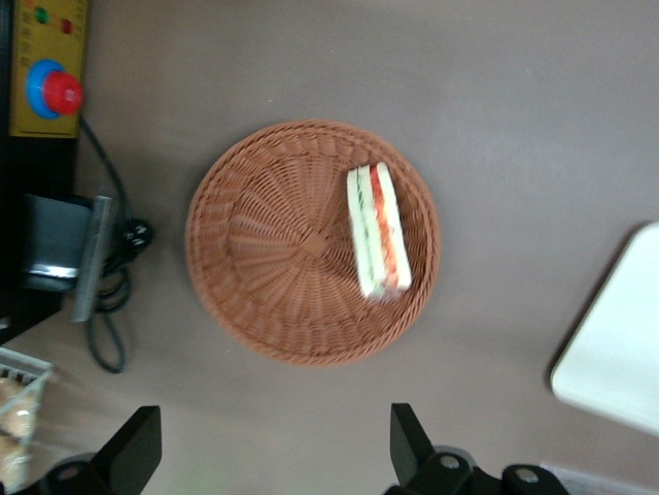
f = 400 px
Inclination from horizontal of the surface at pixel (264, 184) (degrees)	11°
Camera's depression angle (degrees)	76°
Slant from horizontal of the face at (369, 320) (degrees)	56°
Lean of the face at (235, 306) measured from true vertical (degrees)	47°
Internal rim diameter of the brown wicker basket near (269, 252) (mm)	272 mm
